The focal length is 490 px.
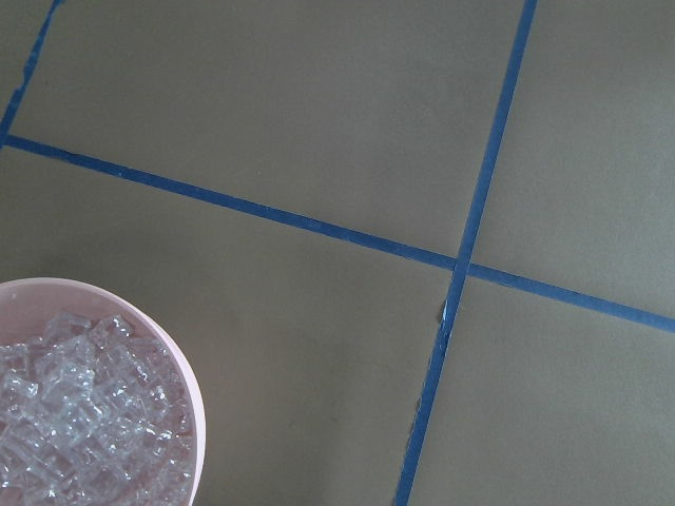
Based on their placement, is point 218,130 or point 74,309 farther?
point 218,130

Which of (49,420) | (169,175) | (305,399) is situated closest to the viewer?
(49,420)

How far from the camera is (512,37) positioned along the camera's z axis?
1.359 feet

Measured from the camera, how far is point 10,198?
1.336 feet

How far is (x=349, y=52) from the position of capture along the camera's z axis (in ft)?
1.369

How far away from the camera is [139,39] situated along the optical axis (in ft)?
1.400

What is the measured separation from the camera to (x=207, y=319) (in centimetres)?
38.5

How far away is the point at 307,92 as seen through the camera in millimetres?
413

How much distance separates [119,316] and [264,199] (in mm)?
140

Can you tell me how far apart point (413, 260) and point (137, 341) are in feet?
0.700

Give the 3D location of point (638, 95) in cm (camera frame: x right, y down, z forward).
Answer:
(24.8, -12.9, 40.2)

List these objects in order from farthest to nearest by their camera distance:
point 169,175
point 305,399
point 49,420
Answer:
point 169,175 > point 305,399 > point 49,420

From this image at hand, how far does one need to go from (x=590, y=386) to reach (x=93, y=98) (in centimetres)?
46.6

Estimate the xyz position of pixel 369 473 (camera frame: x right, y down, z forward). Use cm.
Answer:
(2.3, 16.5, 36.2)

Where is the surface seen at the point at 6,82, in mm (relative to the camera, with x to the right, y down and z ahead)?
(-291, -148, 425)

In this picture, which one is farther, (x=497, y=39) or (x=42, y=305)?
(x=497, y=39)

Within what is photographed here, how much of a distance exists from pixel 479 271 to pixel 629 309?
11.7 cm

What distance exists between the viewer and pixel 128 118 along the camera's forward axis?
0.415 meters

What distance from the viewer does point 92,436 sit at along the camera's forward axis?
32.2 cm

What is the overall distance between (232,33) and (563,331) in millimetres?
369

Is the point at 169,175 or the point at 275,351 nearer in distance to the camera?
the point at 275,351

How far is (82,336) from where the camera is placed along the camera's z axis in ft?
1.122

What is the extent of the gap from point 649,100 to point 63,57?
50.0cm
